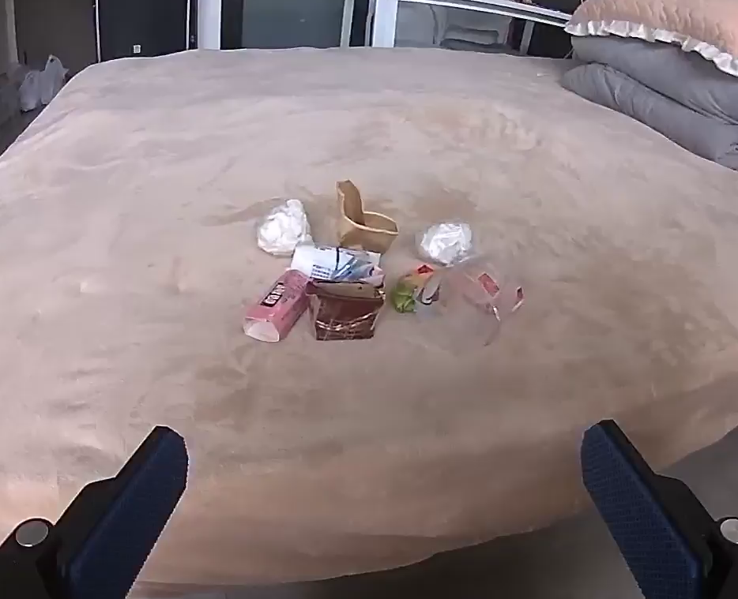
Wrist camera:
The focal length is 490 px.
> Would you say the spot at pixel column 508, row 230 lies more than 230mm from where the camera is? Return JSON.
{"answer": true}
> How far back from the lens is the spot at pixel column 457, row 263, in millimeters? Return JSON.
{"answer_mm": 502}
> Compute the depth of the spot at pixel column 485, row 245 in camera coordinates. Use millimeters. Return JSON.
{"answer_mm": 538}
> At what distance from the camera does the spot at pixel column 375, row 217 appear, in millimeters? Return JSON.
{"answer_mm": 441}
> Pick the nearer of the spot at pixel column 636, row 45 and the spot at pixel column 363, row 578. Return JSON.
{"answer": "spot at pixel column 363, row 578"}
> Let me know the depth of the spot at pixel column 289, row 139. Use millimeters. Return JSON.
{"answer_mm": 735}
